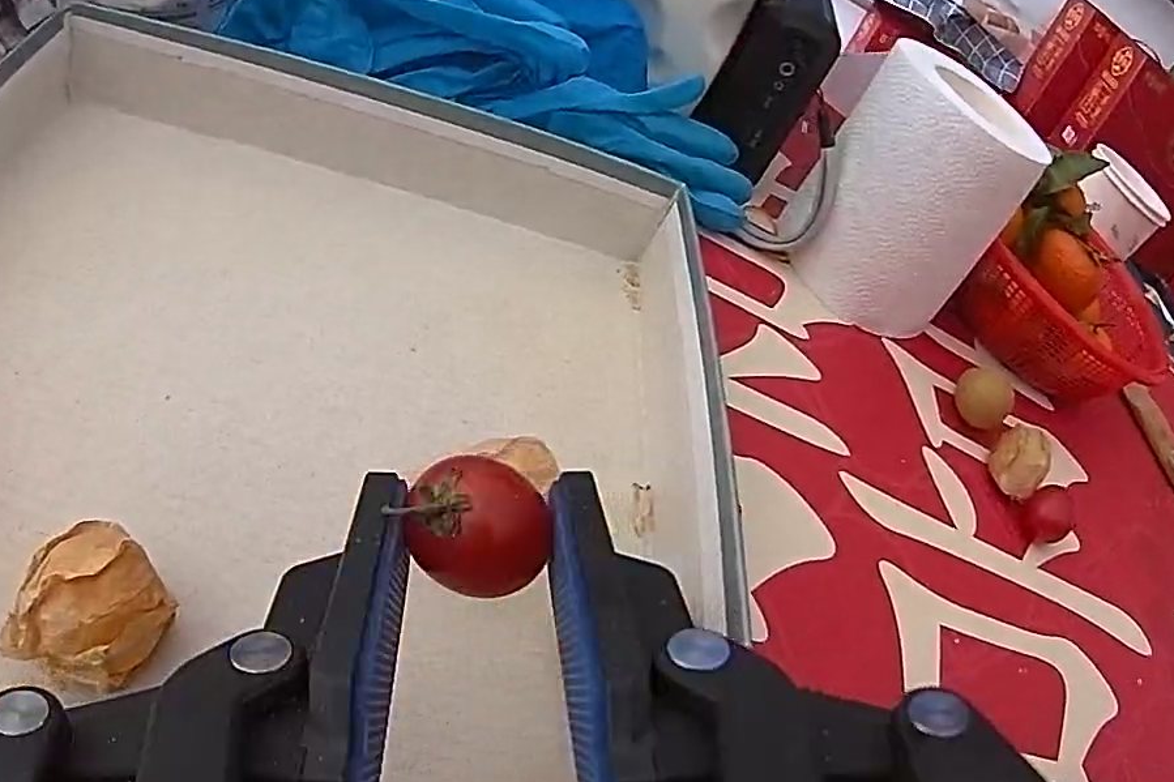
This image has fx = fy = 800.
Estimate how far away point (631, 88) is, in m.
0.30
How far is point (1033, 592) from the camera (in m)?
0.23
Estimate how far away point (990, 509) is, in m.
0.25
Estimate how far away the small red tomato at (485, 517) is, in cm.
11.5
